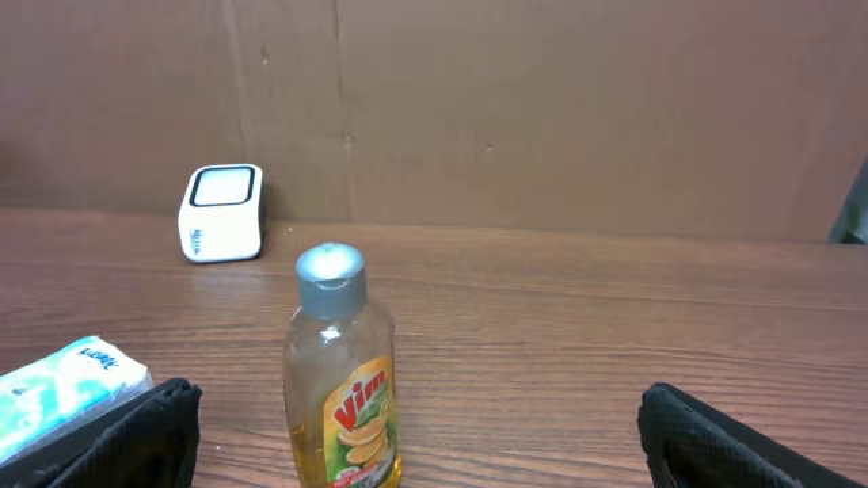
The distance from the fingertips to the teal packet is 19.4 centimetres.
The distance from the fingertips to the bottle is 12.2 centimetres.
